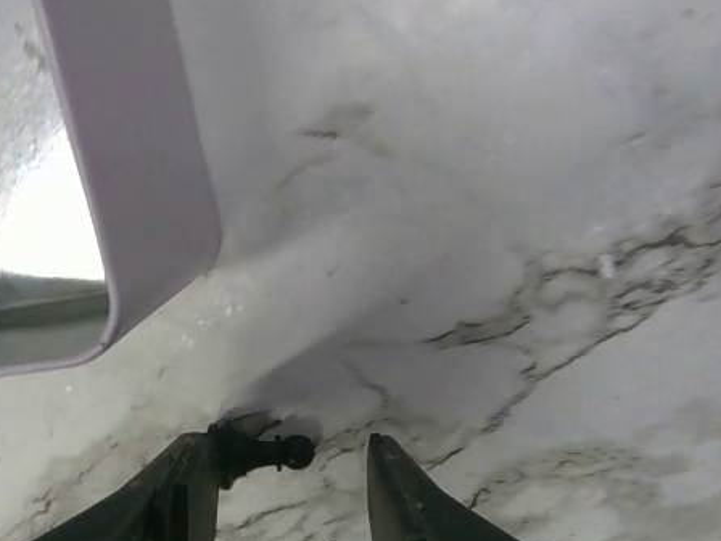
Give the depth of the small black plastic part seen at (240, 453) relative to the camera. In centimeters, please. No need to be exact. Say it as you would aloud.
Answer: Seventeen centimetres.
